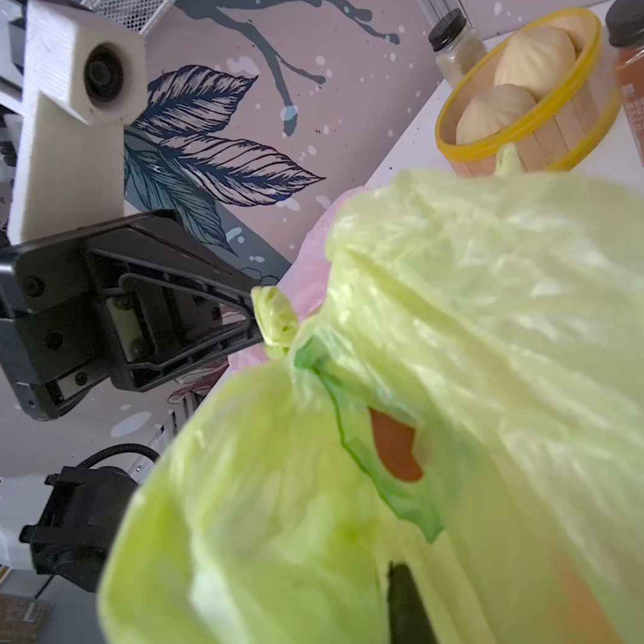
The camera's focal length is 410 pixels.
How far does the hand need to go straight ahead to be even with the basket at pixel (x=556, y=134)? 13.0 inches forward.
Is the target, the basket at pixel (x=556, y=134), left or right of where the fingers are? Right!
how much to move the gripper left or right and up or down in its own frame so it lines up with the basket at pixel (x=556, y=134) 6.1 inches right; 3.3 inches up.
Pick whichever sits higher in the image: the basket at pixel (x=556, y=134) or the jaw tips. The basket at pixel (x=556, y=134).
